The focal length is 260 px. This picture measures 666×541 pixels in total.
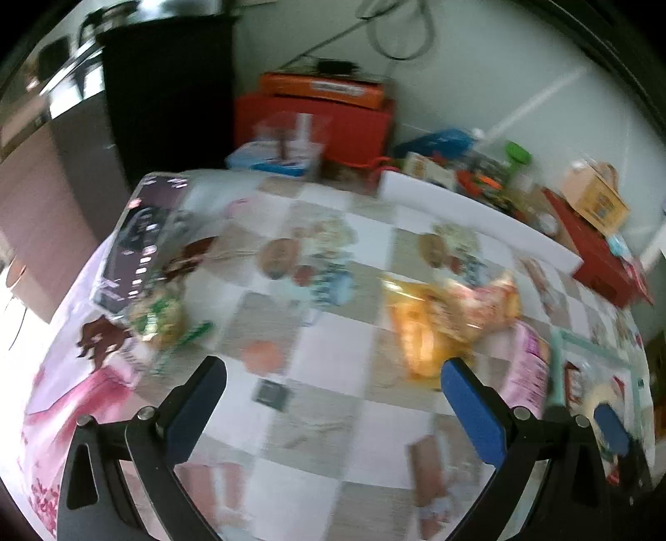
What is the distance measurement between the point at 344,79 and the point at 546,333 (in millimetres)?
505

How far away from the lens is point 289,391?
18.0cm

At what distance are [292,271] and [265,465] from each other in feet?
0.569

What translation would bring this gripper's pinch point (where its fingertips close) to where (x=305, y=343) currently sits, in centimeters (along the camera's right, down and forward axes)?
(-2.1, 1.2, 7.4)

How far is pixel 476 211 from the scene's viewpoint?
0.322 meters

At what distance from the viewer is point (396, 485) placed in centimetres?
14.3

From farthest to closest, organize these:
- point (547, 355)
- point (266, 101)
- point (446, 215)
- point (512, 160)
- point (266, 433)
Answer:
point (512, 160), point (266, 101), point (446, 215), point (547, 355), point (266, 433)

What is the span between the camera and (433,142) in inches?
18.29

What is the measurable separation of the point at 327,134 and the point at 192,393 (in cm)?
45.6

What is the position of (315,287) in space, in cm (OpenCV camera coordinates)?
(-1.5, 0.1, 23.8)

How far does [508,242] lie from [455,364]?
343 mm

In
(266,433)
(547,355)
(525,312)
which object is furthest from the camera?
(525,312)

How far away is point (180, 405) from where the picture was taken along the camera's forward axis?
0.067m

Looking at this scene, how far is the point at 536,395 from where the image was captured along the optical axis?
161 millimetres

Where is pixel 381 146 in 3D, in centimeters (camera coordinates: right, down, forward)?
(8.7, -24.6, 39.9)

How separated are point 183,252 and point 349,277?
0.180 metres

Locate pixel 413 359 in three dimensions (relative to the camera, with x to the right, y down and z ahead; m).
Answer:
(0.063, 0.057, 0.185)

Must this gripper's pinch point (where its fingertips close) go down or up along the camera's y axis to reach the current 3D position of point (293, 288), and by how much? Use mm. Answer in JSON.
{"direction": "up", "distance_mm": 33}

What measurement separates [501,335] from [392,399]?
15.0 cm

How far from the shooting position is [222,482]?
0.130 metres

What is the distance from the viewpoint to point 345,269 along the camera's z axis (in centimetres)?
25.3

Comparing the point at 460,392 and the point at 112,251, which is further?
the point at 112,251

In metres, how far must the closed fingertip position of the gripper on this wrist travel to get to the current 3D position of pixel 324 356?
0.073

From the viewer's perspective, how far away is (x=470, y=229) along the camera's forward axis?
12.57 inches

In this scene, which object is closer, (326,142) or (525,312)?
(525,312)

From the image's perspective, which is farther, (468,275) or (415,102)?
(415,102)

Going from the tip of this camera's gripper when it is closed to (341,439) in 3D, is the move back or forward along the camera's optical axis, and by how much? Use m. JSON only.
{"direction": "forward", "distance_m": 0.032}
